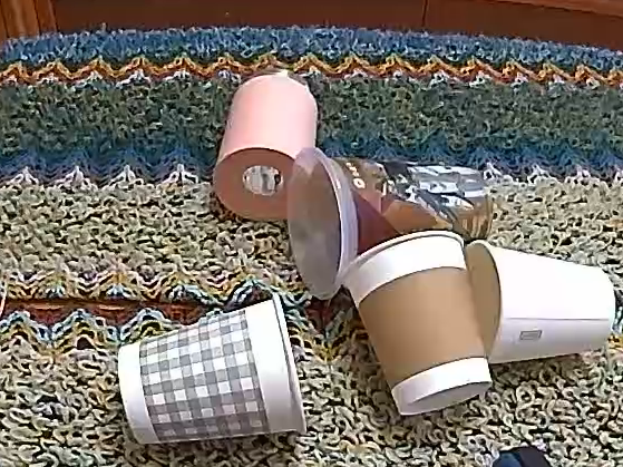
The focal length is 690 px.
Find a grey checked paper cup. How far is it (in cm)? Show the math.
Position in the image: (208, 372)
Edges: (121, 401), (294, 364)
Size in pixels = sqrt((294 - 121)^2 + (401 - 364)^2) = 177 px
Physical size: about 8.4 cm
Distance from the camera = focal length * physical size / size in pixels = 690 * 8.4 / 177 = 32.7 cm
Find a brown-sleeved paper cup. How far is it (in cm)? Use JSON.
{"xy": [420, 319], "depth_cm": 33.8}
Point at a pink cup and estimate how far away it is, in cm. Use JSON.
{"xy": [268, 133], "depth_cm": 42.9}
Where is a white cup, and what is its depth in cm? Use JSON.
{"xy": [545, 303], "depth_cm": 34.3}
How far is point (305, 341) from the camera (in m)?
0.40
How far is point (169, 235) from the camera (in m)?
0.46
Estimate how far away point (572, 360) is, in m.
0.38
